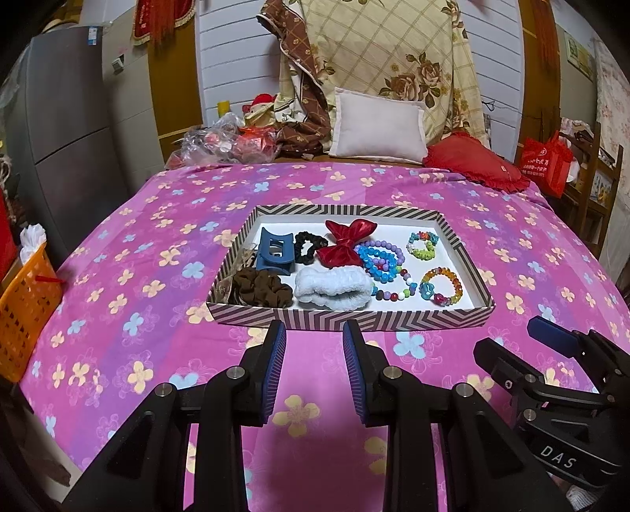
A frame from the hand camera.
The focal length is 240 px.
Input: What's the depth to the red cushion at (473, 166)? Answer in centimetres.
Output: 65.4 centimetres
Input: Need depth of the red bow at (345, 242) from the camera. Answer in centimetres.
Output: 34.7 centimetres
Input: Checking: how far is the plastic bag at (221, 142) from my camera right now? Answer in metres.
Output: 0.859 metres
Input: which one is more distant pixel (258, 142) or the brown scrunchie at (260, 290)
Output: pixel (258, 142)
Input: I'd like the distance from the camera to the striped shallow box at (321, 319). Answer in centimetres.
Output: 23.9 centimetres
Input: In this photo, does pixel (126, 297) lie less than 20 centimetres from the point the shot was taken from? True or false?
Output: false
